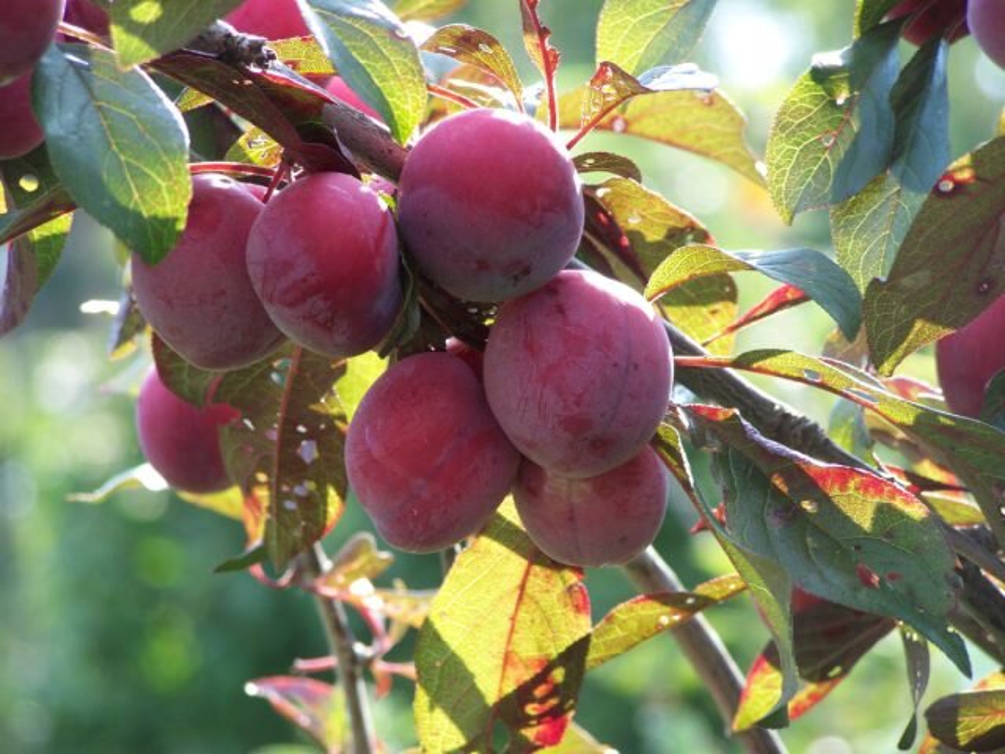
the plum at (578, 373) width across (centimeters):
4.0
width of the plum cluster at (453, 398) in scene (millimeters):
118
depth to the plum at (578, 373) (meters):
0.426
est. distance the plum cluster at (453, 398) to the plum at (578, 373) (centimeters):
3.1
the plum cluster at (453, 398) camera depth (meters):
0.440
